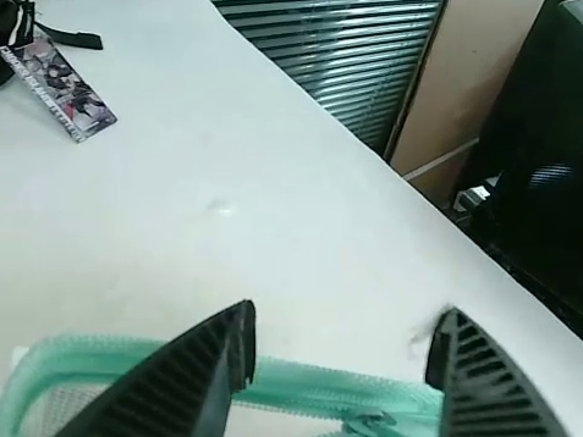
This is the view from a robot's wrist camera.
<question>How far is the surface at 125,143 from me, looking through this camera? Use cm.</question>
<answer>~50 cm.</answer>
<question>What's the distance from my viewpoint to the surface at 113,236? Use cm.</question>
<answer>~42 cm.</answer>
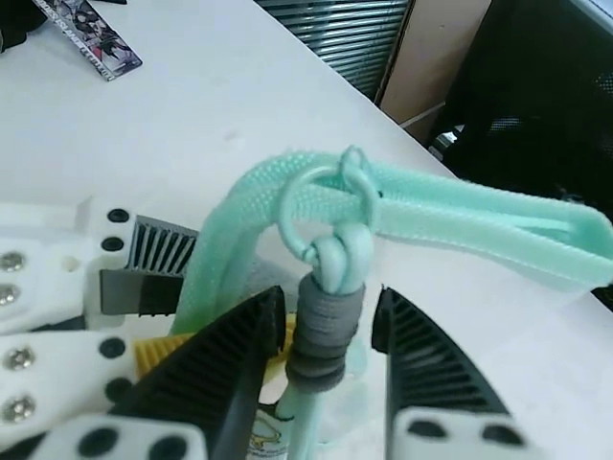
<question>How far is the printed card at 91,43 from me, looking through this camera? Use cm.</question>
<answer>~43 cm.</answer>
<question>What's the distance from my viewpoint to the surface at 563,152? Use cm.</question>
<answer>~52 cm.</answer>
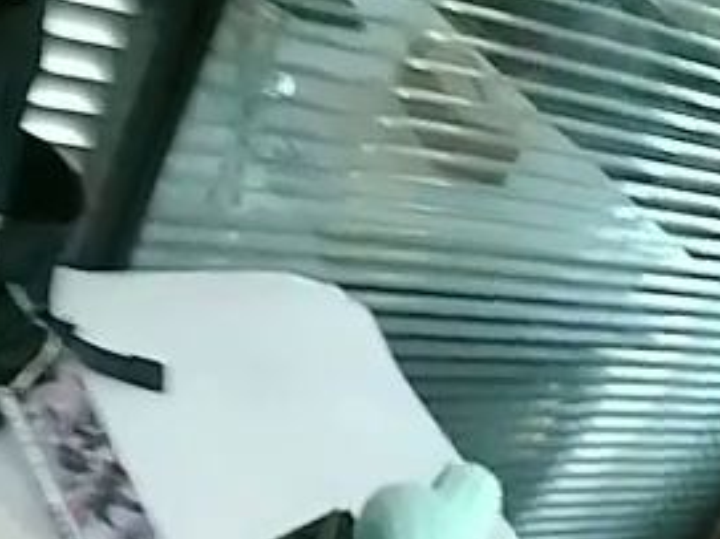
<question>How far is the surface at 532,240 from me, looking through this camera? Use cm.</question>
<answer>~96 cm.</answer>
<question>What's the distance from my viewpoint to the surface at 203,107? Use cm.</question>
<answer>~76 cm.</answer>
